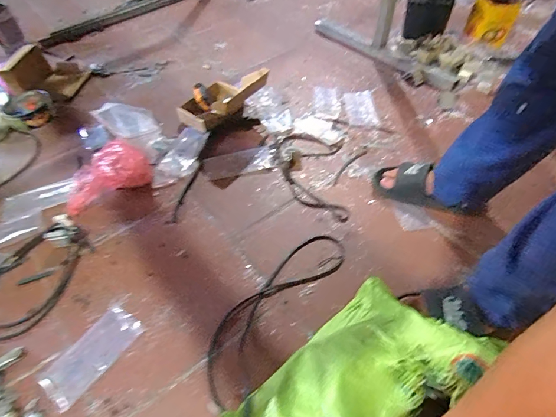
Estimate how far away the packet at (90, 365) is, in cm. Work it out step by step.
Opposite edges: (130, 313), (47, 397)
Real size: about 23.5 cm
Apparent size = sqrt((130 - 47)^2 + (397 - 313)^2) = 118 px
Focal length: about 340 px
Distance from the camera = focal length * real size / apparent size = 340 * 23.5 / 118 = 67.7 cm
